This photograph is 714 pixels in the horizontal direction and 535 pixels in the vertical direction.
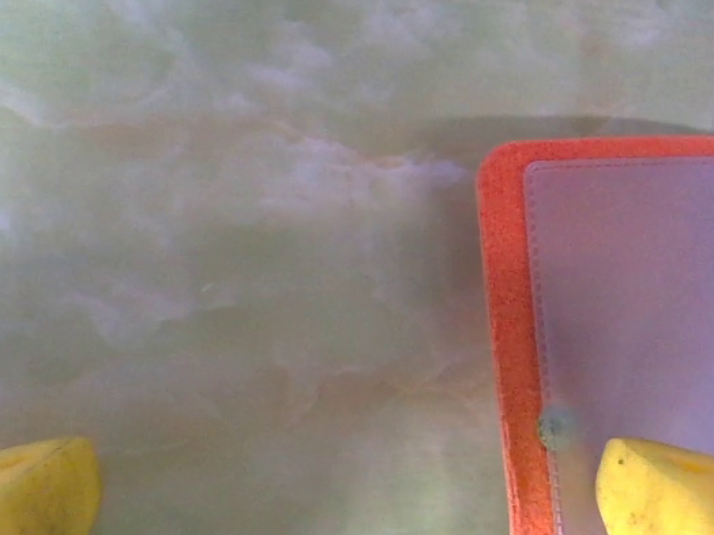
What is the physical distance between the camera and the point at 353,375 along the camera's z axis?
104mm

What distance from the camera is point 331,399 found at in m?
0.103

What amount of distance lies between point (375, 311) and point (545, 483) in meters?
0.049

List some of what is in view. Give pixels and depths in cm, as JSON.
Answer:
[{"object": "card holder", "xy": [639, 347], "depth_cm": 11.4}]

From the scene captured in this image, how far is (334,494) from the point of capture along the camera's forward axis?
103 millimetres

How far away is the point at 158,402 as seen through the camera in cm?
9.6

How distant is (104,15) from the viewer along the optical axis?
3.80 inches

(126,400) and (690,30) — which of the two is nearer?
(126,400)

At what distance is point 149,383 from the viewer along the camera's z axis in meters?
0.096

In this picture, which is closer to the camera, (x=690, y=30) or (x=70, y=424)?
(x=70, y=424)

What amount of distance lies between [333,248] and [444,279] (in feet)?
0.078

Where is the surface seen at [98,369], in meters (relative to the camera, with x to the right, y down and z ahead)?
(-0.046, 0.018, 0.094)

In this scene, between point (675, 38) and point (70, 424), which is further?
point (675, 38)

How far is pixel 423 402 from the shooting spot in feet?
0.352

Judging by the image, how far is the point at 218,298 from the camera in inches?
3.91

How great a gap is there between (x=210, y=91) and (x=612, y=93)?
86 millimetres

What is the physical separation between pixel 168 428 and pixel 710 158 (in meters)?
0.126

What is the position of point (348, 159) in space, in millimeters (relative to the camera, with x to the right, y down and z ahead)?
(-2, -21, 106)
